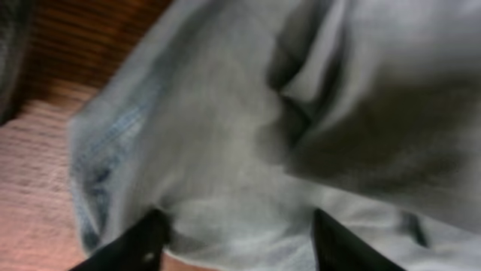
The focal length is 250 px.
Prompt: does the cloth at (274, 101) fall within 4.3 inches of gripper tips
Reply YES or NO.
Response: YES

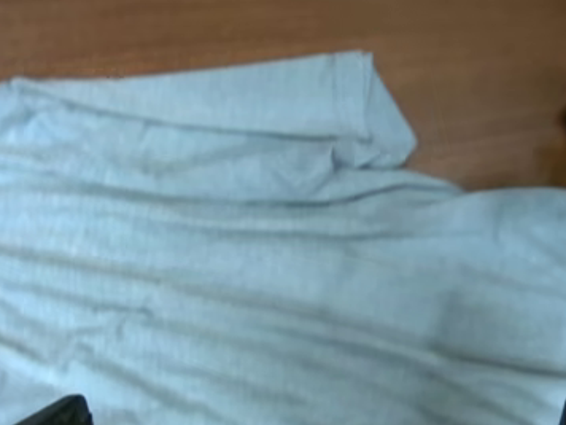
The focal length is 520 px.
Prompt: does the cloth at (158, 244) fall within 13 inches of gripper tips
Reply YES or NO.
Response: YES

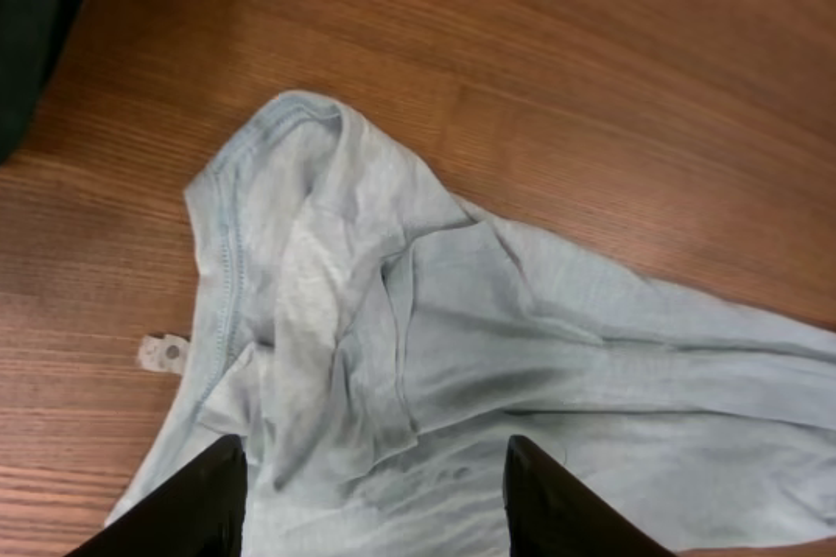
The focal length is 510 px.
Prompt: does the cloth at (418, 332) fall within 3.9 inches of gripper tips
Reply YES or NO.
Response: NO

